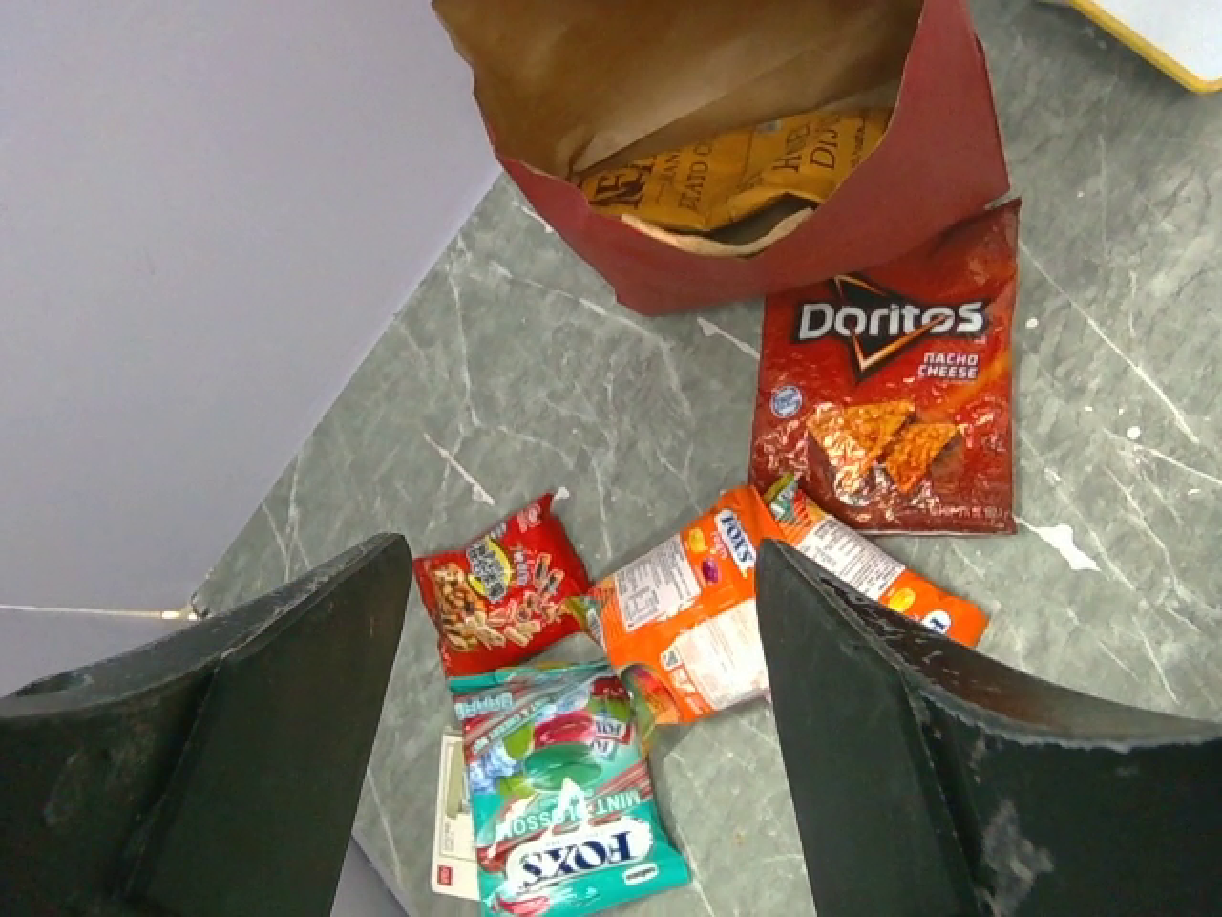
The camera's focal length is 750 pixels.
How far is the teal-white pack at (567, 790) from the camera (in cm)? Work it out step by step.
Physical size ≈ 12.6 cm
Edges: (468, 801), (654, 782)
Size in pixels = √((654 − 468)² + (801 − 782)²) = 187 px
Depth = focal length × physical size ÷ size in pixels = 750 × 12.6 ÷ 187 = 50.5 cm
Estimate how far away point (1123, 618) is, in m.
0.441
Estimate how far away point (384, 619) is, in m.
0.137
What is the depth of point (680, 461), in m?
0.580
